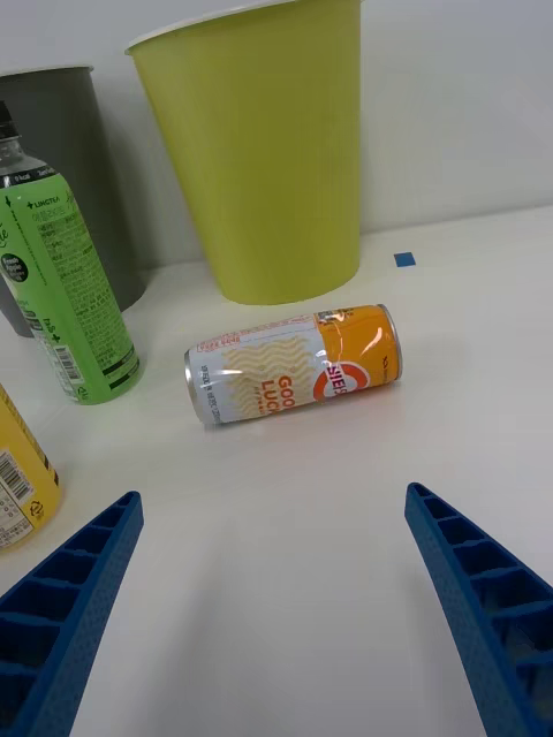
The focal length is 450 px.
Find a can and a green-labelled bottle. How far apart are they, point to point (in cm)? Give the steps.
Can: at (296, 362), depth ≈ 27.5 cm
Green-labelled bottle: at (65, 289), depth ≈ 30.0 cm
Gap in the image plane ≈ 16.1 cm
Depth gap = 30.0 - 27.5 = 2.5 cm
Distance = √(gap in the image plane² + depth gap²) = √(16.1² + 2.5²) = 16.3 cm
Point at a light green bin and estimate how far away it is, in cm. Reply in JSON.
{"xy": [265, 145], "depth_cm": 35.4}
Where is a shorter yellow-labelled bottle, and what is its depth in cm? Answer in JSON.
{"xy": [22, 473], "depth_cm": 23.4}
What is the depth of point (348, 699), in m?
0.159
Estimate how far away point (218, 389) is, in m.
0.273
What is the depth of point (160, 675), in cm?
17.7
